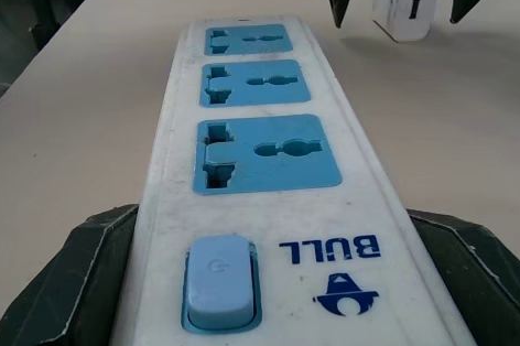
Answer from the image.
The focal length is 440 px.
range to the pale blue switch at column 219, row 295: 0.06 m.
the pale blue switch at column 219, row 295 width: 0.01 m.
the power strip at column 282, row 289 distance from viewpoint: 0.07 m.
